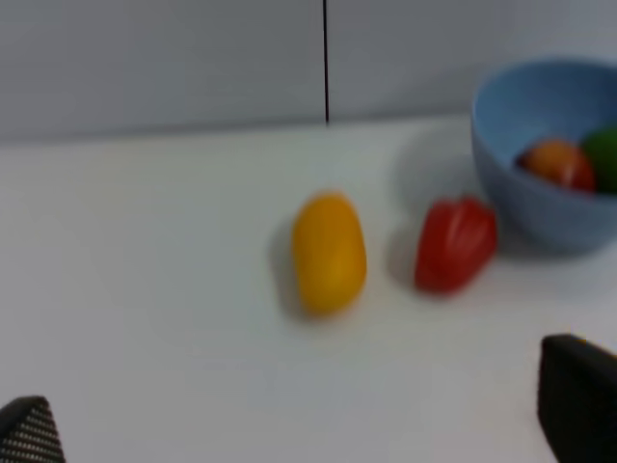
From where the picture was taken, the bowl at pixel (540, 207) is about 42 cm away.
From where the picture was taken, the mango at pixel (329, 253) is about 42 cm away.
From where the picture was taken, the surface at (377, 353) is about 43 cm away.
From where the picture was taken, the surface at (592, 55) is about 57 cm away.
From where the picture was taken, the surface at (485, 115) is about 50 cm away.
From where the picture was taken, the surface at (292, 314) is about 45 cm away.
